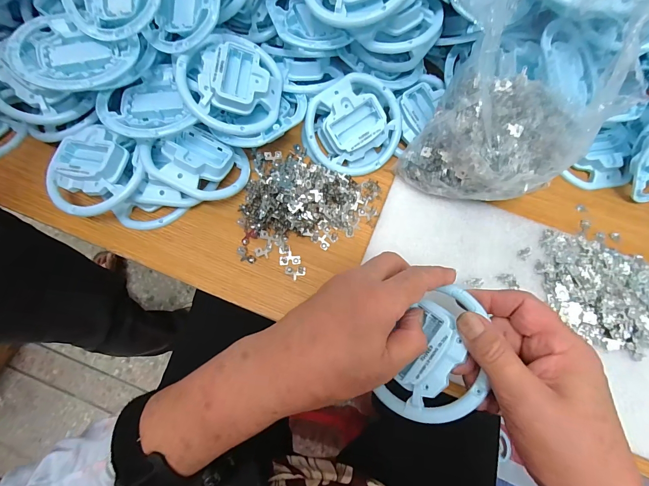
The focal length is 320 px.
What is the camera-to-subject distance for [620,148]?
0.380 m

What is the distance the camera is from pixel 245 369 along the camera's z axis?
196 mm

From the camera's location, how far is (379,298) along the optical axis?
0.204m

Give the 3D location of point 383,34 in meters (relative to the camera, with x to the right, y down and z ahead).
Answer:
(0.060, -0.216, 0.329)

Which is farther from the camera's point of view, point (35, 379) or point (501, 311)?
point (35, 379)

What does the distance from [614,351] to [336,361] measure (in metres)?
0.297

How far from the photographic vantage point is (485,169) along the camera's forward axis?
272mm

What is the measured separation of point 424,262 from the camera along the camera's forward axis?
330mm

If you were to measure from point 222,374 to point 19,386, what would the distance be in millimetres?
1277

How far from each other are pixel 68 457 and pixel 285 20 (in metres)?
0.419

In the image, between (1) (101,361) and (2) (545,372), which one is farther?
(1) (101,361)

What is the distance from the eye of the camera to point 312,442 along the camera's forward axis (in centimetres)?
95.1

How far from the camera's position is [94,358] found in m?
1.031

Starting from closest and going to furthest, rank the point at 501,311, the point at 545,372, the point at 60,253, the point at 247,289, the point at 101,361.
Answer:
the point at 545,372, the point at 501,311, the point at 247,289, the point at 60,253, the point at 101,361

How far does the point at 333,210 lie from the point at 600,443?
0.858 feet

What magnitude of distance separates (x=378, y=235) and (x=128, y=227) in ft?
0.861

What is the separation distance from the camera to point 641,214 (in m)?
0.373

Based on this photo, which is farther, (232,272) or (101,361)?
(101,361)

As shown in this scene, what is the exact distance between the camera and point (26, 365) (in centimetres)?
106.0

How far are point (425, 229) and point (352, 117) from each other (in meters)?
0.141

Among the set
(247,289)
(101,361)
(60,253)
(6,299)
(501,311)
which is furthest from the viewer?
(101,361)

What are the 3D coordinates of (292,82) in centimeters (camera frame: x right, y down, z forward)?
(-3.5, -18.0, 35.6)

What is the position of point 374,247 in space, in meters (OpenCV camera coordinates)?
(0.051, 0.005, 0.327)
